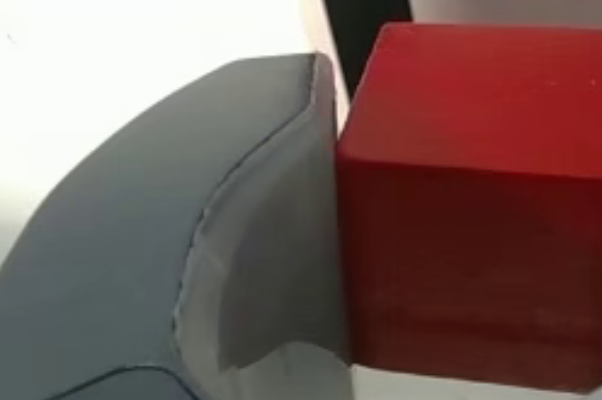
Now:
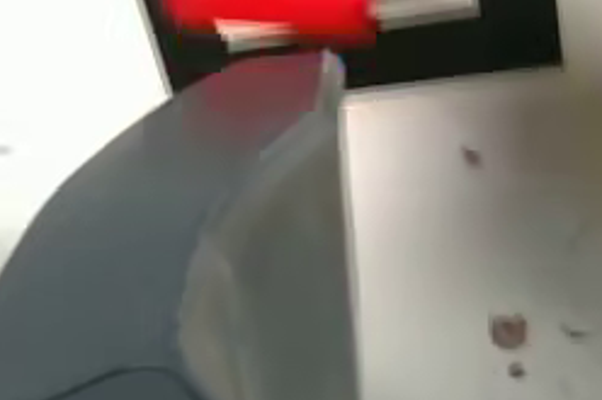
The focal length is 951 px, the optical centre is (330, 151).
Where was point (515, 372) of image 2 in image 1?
out of view
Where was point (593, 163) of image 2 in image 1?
out of view
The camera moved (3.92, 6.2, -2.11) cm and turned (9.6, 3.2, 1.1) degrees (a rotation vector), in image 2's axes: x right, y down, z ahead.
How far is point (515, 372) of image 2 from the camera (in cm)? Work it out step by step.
In image 1: out of view, so can't triangulate
Depth by eye: about 26.6 cm
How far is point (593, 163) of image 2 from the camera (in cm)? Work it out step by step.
In image 1: out of view, so can't triangulate
Depth by eye: about 23.0 cm
